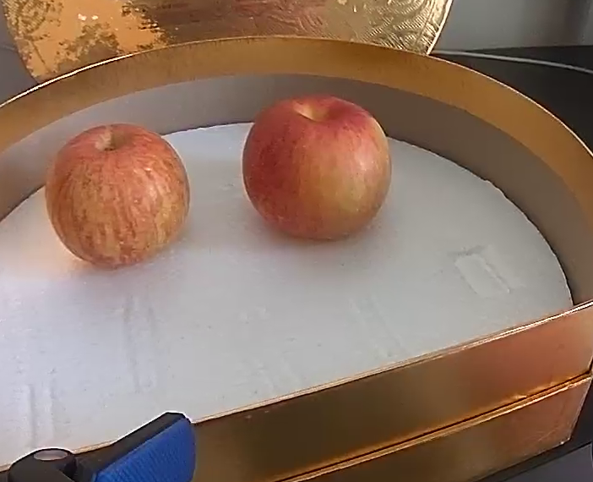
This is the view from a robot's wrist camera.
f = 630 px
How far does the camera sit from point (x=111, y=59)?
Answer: 40.9 centimetres
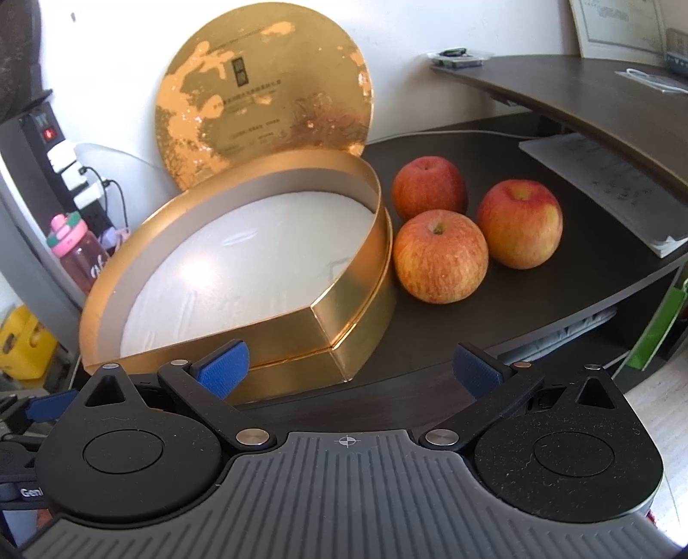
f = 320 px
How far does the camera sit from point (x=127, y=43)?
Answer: 36.5 centimetres
